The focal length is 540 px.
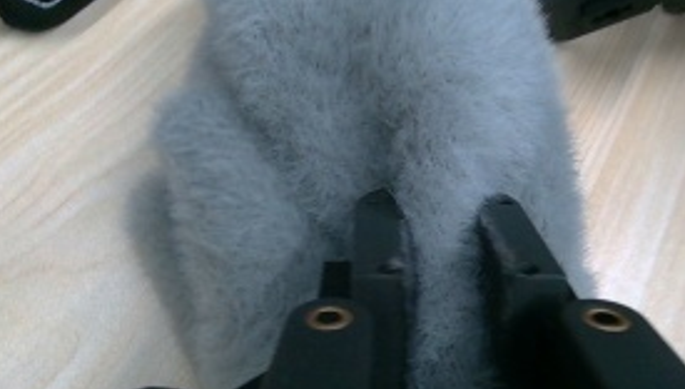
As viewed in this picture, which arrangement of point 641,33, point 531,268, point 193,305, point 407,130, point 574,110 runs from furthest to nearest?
point 641,33 → point 574,110 → point 193,305 → point 407,130 → point 531,268

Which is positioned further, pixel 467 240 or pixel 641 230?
pixel 641 230

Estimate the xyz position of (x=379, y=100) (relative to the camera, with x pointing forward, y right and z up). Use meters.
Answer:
(0.106, 0.008, 0.018)

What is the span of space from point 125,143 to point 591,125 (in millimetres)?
154

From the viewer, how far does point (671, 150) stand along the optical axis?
7.39 inches

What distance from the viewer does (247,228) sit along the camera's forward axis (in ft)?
0.383

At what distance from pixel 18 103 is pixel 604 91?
0.638 ft

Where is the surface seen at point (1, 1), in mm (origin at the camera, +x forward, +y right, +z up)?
(165, -98, 56)

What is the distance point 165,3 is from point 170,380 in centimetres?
12.3

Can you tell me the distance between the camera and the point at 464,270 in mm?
91

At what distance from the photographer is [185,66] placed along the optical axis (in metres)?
0.176

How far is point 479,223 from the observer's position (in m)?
0.094

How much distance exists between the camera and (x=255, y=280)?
0.376ft

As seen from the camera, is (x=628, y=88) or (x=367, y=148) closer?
(x=367, y=148)

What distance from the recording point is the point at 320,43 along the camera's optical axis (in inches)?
4.53

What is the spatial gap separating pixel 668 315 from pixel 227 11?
152 millimetres

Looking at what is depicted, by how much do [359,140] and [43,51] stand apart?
11.7 cm

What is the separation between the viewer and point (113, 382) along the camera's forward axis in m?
0.133

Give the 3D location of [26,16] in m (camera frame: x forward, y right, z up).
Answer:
(0.167, -0.093, 0.052)

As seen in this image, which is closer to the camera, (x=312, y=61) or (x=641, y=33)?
(x=312, y=61)

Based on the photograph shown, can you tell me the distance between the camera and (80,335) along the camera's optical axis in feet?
0.448

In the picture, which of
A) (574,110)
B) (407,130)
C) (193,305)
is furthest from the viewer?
(574,110)
